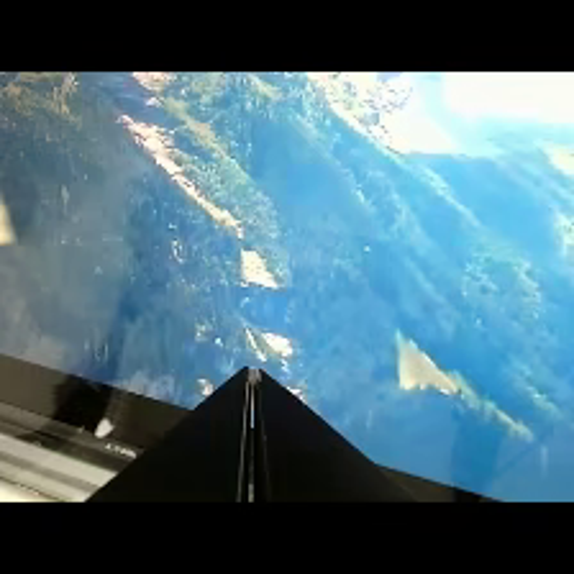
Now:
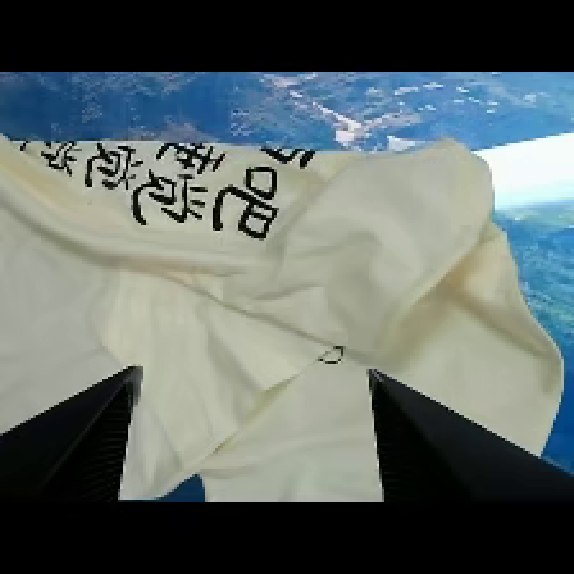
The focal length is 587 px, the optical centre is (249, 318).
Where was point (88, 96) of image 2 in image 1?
out of view
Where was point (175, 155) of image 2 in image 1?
out of view
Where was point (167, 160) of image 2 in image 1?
out of view
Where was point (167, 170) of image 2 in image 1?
out of view
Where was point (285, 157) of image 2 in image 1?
out of view
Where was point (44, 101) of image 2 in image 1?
out of view
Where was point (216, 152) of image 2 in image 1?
out of view
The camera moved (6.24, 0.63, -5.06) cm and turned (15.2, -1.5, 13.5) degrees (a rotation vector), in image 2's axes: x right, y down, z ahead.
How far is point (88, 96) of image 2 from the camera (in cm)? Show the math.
Match in image 1: out of view, so can't triangulate
Depth by eye: about 62.0 cm
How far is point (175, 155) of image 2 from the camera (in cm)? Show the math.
Match in image 1: out of view, so can't triangulate
Depth by eye: about 53.4 cm
